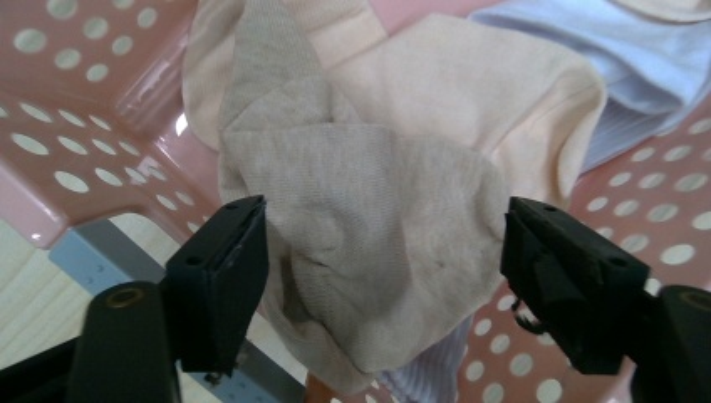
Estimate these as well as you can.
For this image, determine the depth of the beige-grey knitted cloth at (361, 227). Give it in millimeters. Number only.

103

Give me the depth of the peach garment at (493, 101). Give it in millimeters. Number only.

152

Which is the more distant of point (217, 279) and point (472, 220)?

point (472, 220)

230 millimetres — is point (554, 19) closer than that to the camera? Answer yes or no.

Yes

What depth does the camera see point (94, 74) at in millimeters? Number only.

144

Is point (579, 44) more in the foreground than point (37, 326)? Answer yes or no.

Yes

